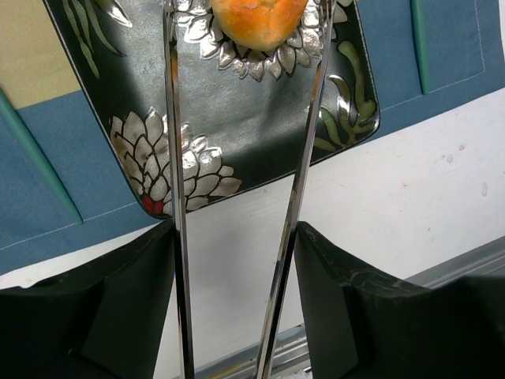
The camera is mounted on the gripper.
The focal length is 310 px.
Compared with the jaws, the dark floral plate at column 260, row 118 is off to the right.
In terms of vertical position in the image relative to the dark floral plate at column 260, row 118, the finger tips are further down.
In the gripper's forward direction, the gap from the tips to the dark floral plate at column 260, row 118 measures 0.11 m.
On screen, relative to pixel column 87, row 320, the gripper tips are higher.
